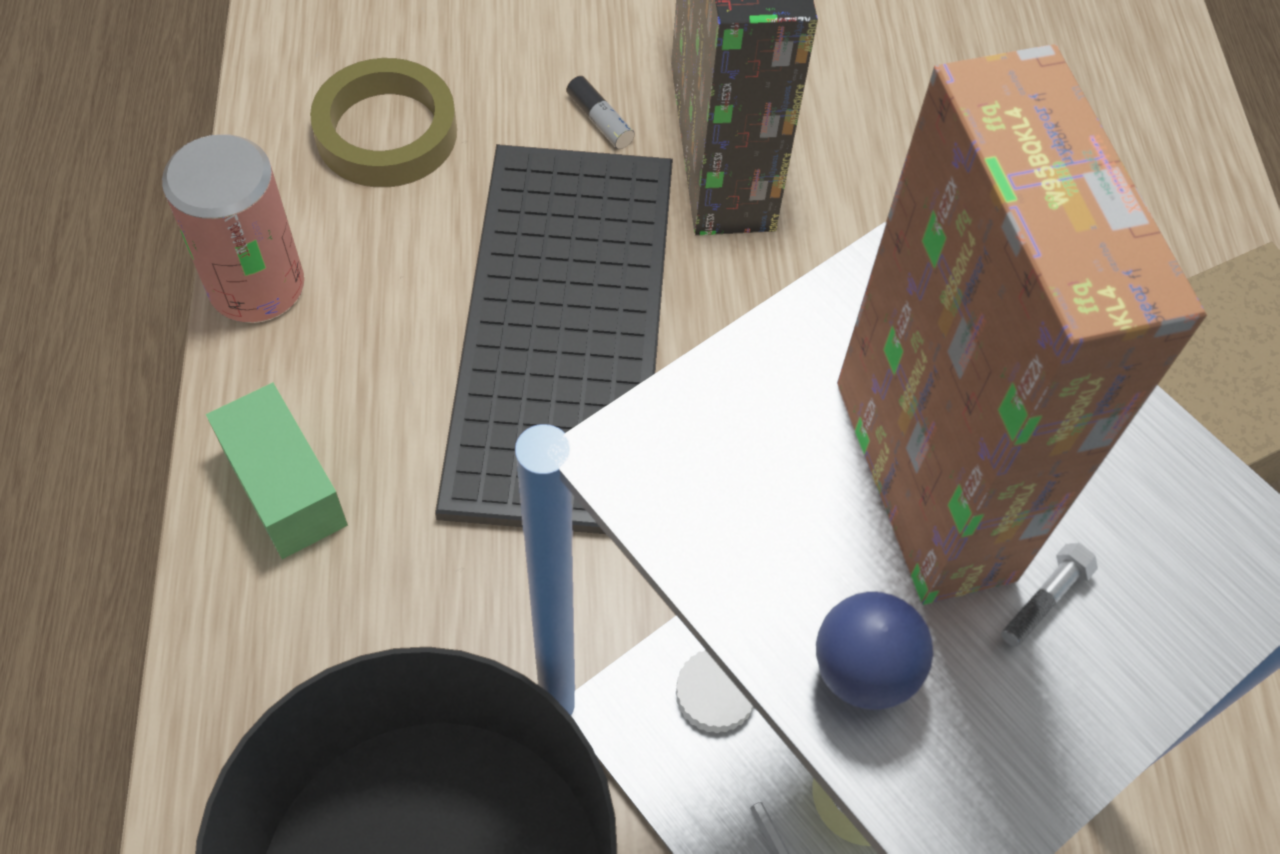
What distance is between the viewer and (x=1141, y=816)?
2.559 feet

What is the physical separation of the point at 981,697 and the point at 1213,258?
2.043ft

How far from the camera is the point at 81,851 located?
1656mm

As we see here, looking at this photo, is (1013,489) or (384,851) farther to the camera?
(384,851)

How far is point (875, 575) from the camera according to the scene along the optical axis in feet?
1.632

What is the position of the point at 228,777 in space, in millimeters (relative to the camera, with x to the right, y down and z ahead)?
(-201, 172, 664)

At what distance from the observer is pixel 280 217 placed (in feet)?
2.838

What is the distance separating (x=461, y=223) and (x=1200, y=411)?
0.510 meters

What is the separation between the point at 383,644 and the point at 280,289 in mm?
254

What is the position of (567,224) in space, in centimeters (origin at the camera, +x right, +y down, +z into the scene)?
(-5.1, -14.2, 95.3)

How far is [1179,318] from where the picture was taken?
0.345 metres

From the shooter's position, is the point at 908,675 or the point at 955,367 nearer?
the point at 955,367

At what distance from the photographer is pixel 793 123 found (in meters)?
0.878

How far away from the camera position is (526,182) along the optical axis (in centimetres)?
97.4

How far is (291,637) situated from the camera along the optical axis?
2.673 feet

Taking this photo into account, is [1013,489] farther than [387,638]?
No

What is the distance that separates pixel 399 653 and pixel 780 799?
23.6 cm

